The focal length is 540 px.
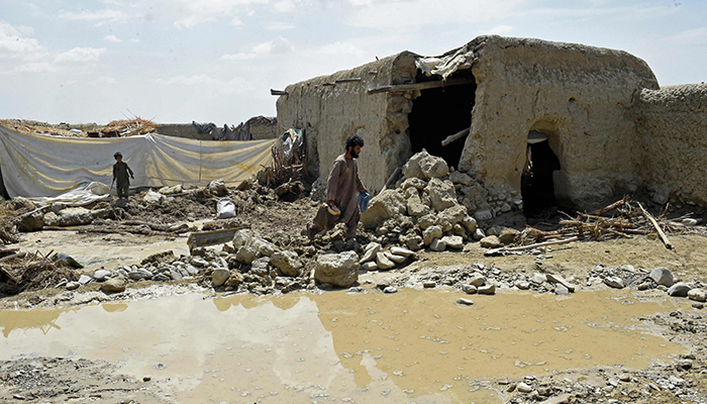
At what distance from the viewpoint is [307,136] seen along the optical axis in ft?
43.1

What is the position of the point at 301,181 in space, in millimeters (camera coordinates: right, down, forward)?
(-1264, -503, 13055)

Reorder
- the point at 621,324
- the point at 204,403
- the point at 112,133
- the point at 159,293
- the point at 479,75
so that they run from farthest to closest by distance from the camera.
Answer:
1. the point at 112,133
2. the point at 479,75
3. the point at 159,293
4. the point at 621,324
5. the point at 204,403

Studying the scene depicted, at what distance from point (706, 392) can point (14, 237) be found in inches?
367

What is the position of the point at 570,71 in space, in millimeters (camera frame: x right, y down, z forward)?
(3399, -2052, 8430)

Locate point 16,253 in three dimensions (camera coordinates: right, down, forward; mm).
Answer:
(-4079, 618, 6508)

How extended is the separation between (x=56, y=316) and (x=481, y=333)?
13.7 ft

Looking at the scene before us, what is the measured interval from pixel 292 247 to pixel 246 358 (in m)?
2.70

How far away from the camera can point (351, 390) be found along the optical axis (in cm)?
377

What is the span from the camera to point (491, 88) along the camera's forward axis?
7.86m

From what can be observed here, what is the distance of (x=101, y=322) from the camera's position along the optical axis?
5.23 metres

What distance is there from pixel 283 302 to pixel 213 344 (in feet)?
3.93

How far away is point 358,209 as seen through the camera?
24.0ft

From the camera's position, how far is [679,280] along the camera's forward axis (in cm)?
573

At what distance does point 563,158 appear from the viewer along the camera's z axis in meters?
8.57

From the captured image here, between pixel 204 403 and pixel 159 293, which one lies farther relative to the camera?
pixel 159 293

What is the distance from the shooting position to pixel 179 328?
5.00 m

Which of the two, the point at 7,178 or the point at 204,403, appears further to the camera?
the point at 7,178

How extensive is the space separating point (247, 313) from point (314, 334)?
0.91 meters

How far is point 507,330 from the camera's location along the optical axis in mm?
4738

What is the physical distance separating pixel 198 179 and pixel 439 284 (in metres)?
8.97

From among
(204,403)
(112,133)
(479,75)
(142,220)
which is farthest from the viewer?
(112,133)

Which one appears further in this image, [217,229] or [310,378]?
[217,229]
